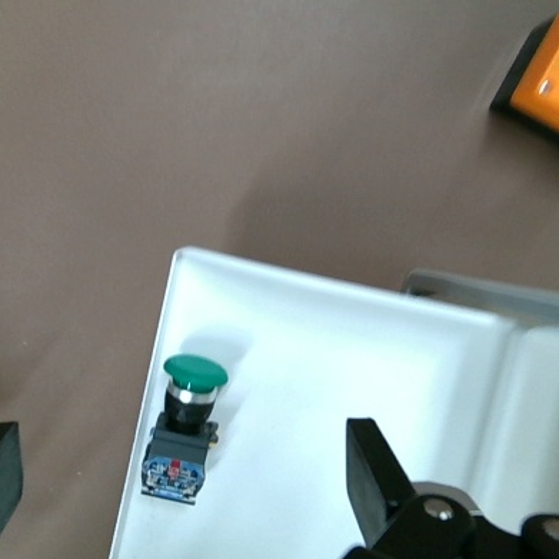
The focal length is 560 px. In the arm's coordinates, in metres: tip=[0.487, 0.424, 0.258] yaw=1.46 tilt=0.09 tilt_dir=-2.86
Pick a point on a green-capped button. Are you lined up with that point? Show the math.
Green-capped button: at (198, 375)
Spot straight below the gripper: (208, 315)
Gap right in the image ≈ -0.004 m
Gap up in the image ≈ -0.027 m
Image right, in the arm's axes = (cos(yaw), sin(yaw)) = (cos(1.46), sin(1.46)) = (0.111, 0.994)
Image up, in the arm's axes = (-sin(yaw), cos(yaw)) = (-0.994, 0.111)
Move = gap right * image right + gap up * image up = -0.004 * (0.111, 0.994) + (-0.027) * (-0.994, 0.111) = (0.026, -0.007) m
Target = tip + move = (0.487, 0.424) + (0.026, -0.007) = (0.513, 0.417) m
Distance to move = sqrt(0.026^2 + (-0.007)^2) = 0.027 m
Lined up (within 0.02 m)? 0.027 >= 0.02, so no
